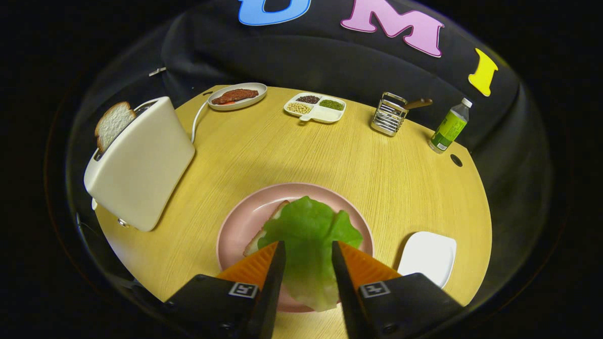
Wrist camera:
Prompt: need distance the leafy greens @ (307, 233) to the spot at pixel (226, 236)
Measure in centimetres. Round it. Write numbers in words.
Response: Ten centimetres

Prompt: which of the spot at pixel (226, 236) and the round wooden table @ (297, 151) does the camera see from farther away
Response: The round wooden table @ (297, 151)

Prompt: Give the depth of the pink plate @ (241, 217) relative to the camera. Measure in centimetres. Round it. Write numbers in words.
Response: Twenty centimetres

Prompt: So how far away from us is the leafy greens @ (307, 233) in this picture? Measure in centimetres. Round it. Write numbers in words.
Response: Seventeen centimetres

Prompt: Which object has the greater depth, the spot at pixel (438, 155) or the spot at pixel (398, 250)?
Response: The spot at pixel (438, 155)

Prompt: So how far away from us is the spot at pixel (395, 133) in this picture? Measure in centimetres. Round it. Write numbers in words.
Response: Thirty-seven centimetres

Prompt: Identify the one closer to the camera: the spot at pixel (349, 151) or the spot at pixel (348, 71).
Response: The spot at pixel (349, 151)

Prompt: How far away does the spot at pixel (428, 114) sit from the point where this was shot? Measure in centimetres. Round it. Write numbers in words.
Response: Forty-eight centimetres

